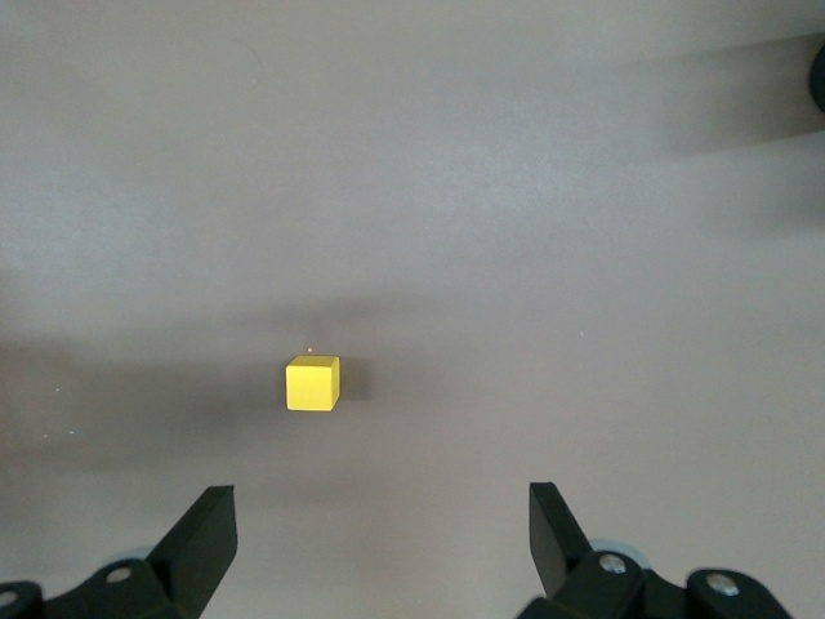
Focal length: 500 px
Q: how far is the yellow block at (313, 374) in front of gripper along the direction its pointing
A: ~14.1in
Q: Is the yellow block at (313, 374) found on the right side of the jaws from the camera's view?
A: no
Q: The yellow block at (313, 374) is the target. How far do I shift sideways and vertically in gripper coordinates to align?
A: 3.7in to the left, 1.9in down
